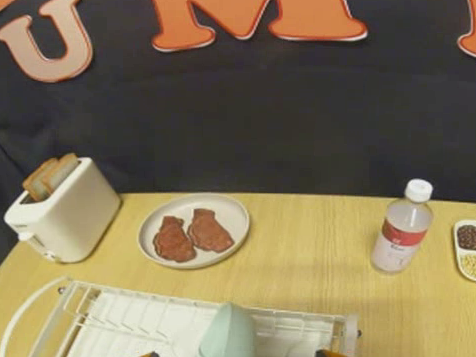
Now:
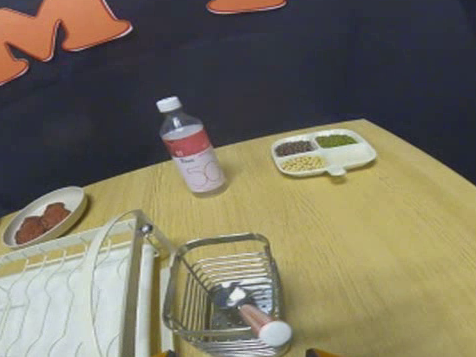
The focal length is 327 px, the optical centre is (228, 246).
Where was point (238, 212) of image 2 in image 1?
[410, 303]
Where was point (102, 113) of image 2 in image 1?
[291, 120]
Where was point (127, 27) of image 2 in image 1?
[361, 31]
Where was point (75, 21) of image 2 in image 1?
[294, 1]
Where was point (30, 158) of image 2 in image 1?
[183, 140]
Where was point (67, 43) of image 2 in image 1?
[277, 26]
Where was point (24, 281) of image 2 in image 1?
[173, 309]
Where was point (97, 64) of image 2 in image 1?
[306, 62]
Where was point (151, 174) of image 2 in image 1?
[322, 209]
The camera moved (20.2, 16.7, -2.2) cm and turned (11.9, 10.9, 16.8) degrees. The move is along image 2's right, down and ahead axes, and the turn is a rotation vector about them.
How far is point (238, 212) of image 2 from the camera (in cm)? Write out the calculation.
Match in image 1: (410, 303)
Lens distortion: too large to triangulate
Depth ~ 44.7 cm
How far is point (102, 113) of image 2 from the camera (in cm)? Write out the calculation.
Match in image 1: (291, 120)
Lens distortion: too large to triangulate
Depth ~ 57.8 cm
